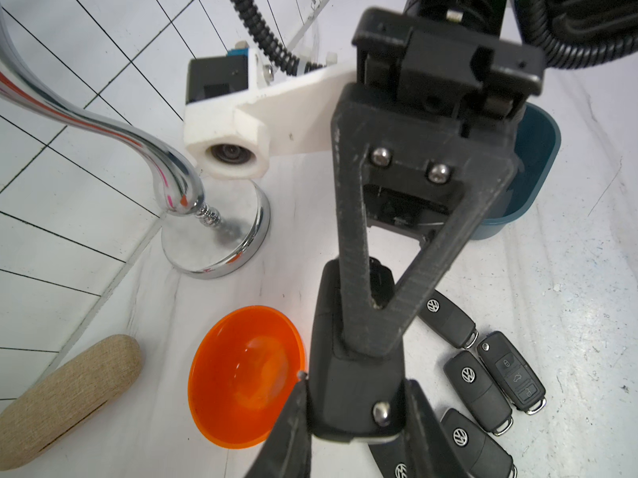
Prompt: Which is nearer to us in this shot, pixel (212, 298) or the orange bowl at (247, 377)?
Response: The orange bowl at (247, 377)

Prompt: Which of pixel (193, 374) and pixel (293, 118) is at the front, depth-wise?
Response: Pixel (293, 118)

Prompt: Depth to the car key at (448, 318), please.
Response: 25.7 cm

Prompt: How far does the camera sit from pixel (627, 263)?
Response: 24.4 cm

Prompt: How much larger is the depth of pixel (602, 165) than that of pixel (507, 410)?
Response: 7.1 cm

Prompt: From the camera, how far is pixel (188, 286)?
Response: 37.0 cm

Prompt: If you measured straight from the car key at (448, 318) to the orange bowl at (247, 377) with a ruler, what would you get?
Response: 21.4 cm

